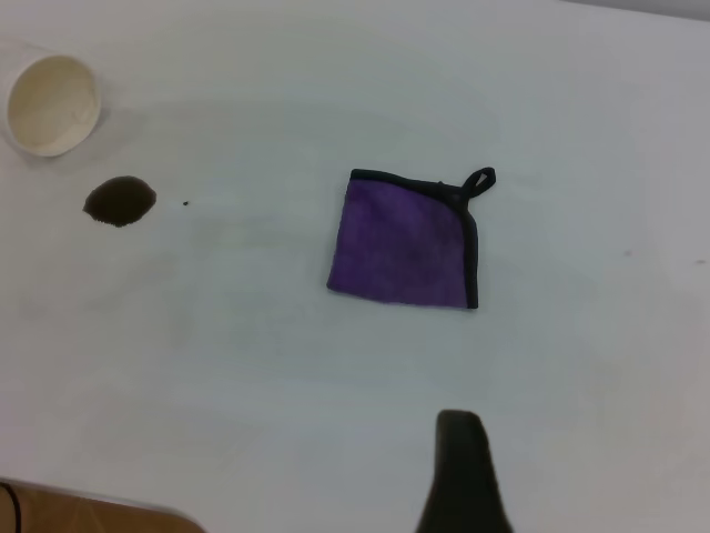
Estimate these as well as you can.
The 3D distance between the stain near column 118, row 200 and the rag near column 404, row 238 comes to 24.3 centimetres.
The 3D distance between the spot at pixel column 662, row 479 and the spot at pixel column 423, row 32 comes to 46.3 centimetres.
The 3D distance between the spot at pixel column 350, row 200 and the spot at pixel column 353, row 188 comes to 1.2 centimetres.
The 3D distance between the spot at pixel column 124, row 291 and the spot at pixel column 499, row 71 comes to 40.5 centimetres.
